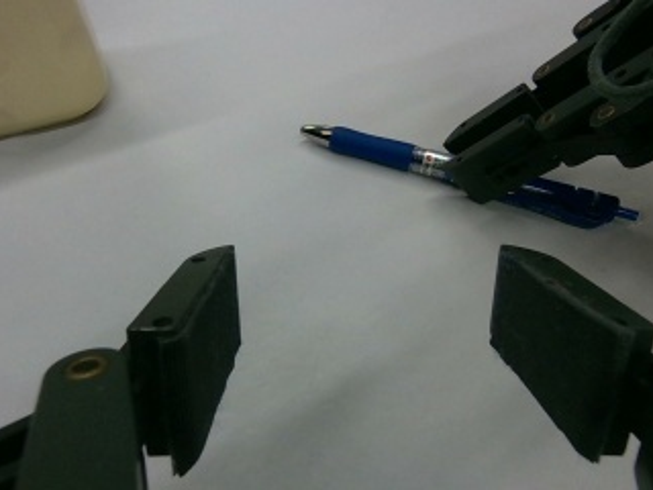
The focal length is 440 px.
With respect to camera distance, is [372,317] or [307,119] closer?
[372,317]

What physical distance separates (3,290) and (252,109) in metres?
0.142

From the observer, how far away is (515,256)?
0.303ft

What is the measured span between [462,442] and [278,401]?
0.188 feet

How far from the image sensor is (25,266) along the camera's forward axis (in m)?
0.170

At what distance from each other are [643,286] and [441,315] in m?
0.083

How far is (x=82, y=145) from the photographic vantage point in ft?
0.707

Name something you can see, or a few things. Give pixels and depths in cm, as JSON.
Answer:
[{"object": "pen", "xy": [378, 148], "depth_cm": 20.4}]

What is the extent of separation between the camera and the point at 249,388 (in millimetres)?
142

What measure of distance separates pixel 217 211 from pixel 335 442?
0.106 metres

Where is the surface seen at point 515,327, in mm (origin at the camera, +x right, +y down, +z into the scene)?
(39, 17, 92)

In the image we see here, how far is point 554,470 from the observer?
0.420ft

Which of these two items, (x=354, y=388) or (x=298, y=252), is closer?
(x=354, y=388)

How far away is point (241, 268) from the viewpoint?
6.76 inches

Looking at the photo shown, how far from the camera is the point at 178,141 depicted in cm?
22.0

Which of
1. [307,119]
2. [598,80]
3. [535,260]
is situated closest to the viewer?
[535,260]

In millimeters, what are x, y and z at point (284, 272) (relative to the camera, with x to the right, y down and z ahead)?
(-16, 11, 171)

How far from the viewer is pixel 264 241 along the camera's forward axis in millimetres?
180
